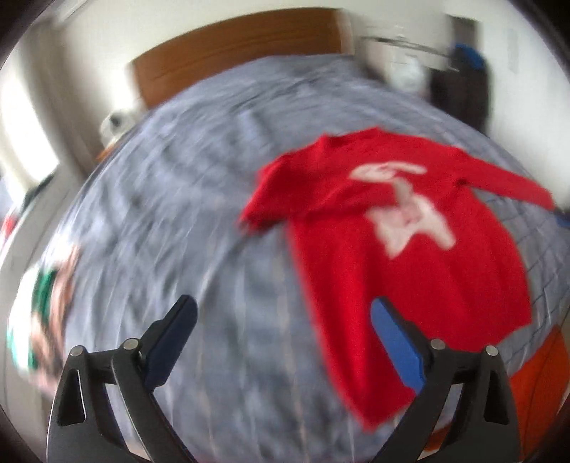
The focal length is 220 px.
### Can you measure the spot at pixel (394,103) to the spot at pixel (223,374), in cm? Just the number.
70.4

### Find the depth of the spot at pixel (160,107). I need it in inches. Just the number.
47.4

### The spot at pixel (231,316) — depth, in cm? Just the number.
21.4

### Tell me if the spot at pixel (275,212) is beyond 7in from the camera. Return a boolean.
True

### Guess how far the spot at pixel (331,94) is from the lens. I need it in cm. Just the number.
60.5

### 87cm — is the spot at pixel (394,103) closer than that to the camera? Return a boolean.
True

